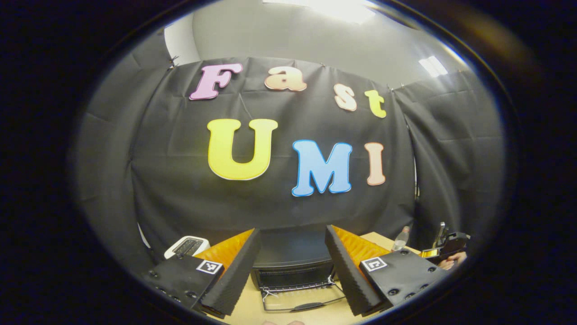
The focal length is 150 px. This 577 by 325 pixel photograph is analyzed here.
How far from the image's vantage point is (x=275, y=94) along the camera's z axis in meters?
0.69

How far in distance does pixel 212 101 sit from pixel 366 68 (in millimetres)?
1372

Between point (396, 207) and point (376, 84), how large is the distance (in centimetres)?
116.4

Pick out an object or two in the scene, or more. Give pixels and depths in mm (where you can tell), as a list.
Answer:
- black electric oven [293,271]
- white toaster [187,246]: 370 mm

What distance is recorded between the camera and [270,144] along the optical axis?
0.68 m

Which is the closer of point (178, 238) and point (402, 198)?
point (178, 238)

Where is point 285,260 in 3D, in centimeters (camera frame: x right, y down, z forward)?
(-1.0, 33.6, 35.6)

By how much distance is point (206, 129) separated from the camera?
603 millimetres

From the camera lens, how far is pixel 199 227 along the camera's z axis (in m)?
0.57

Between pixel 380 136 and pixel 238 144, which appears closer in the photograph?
pixel 238 144

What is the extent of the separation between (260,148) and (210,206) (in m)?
0.40

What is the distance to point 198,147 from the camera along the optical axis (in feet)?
1.94

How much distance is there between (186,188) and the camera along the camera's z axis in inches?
22.35

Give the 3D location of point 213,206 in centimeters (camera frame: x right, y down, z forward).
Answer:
(-35.8, 22.7, 60.2)

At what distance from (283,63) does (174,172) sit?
3.109ft

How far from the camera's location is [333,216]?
29.73 inches

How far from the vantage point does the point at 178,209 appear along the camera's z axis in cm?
54.8

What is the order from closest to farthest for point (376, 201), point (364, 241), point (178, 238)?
point (364, 241)
point (178, 238)
point (376, 201)
